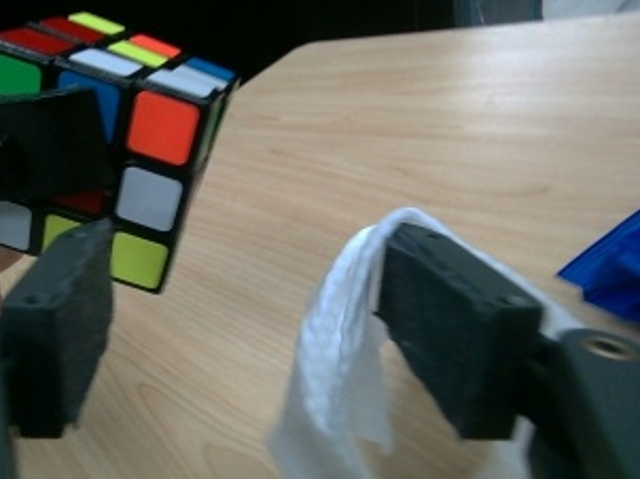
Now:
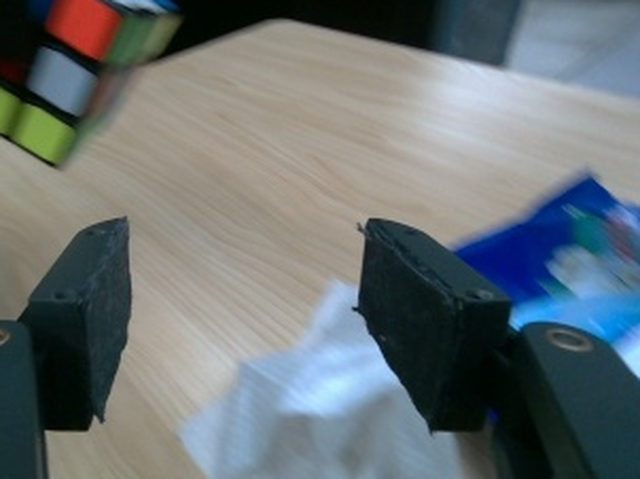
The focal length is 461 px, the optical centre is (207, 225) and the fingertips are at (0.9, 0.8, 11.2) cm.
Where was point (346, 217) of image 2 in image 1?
[453, 221]
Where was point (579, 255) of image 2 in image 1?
out of view
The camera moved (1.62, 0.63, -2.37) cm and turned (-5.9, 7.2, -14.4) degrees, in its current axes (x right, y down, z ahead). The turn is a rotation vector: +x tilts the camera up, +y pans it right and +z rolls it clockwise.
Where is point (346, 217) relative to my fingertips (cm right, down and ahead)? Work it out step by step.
Same point in image 1: (453, 221)
Lens distortion: small
Without the rotation = (453, 221) rotated by (5.9, -7.2, 14.4) degrees = (383, 226)
Parallax in x = 383 − 346 = 37 px
Pixels from centre = 383 − 207 = 176 px
Depth = (focal length × move right − pixels from centre × move ahead) / parallax = (461 × 1.62 − 176 × (-2.37)) / 37 = (746.82 − (-417.12)) / 37 = 1163.94 / 37 = 31.5 cm
Right of the camera = (x − centre x) × depth / focal length = (346 − 207) × 31.5 / 461 = 9.5 cm
Down from the camera = (y − centre y) × depth / focal length = (217 − 225) × 31.5 / 461 = -0.5 cm
Offset = (right, down, depth) − fingertips = (9.5, -0.5, 31.5) − (0.9, 0.8, 11.2) = (8.6, -1.3, 20.3) cm
Between the fingers? no
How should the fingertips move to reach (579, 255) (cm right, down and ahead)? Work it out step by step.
Same point in image 1: out of view, so can't triangulate
Estimated depth ≈ 20.6 cm
Right of the camera ≈ 16.8 cm
Down from the camera ≈ 1.3 cm
Offset = (right, down, depth) − fingertips = (16.8, 1.3, 20.6) − (0.9, 0.8, 11.2) = (15.9, 0.5, 9.4) cm
Between the fingers? no
